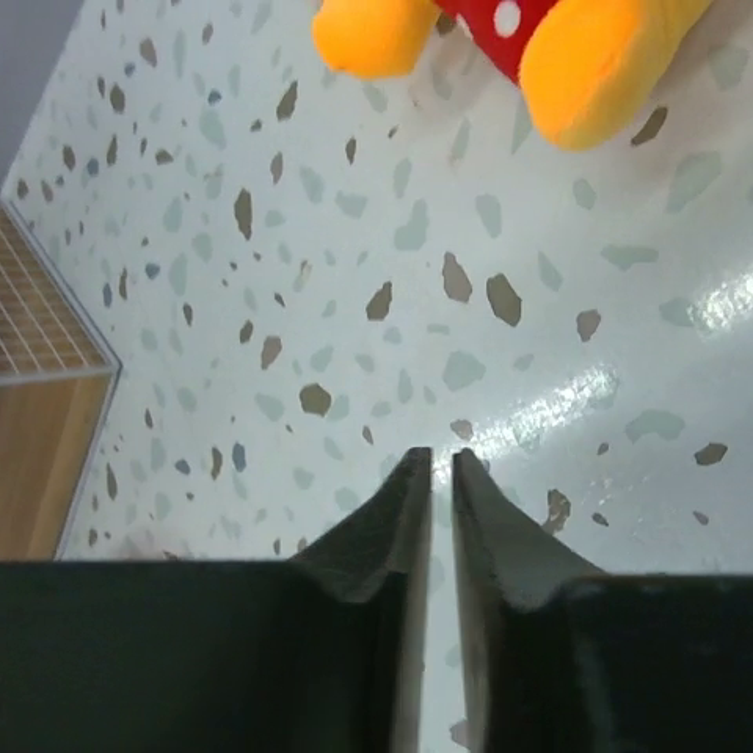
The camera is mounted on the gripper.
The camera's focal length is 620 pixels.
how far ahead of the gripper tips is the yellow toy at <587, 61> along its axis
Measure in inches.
2.7 in forward.
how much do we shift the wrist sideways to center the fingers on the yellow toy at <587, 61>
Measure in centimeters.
Close to 3.5 cm right.
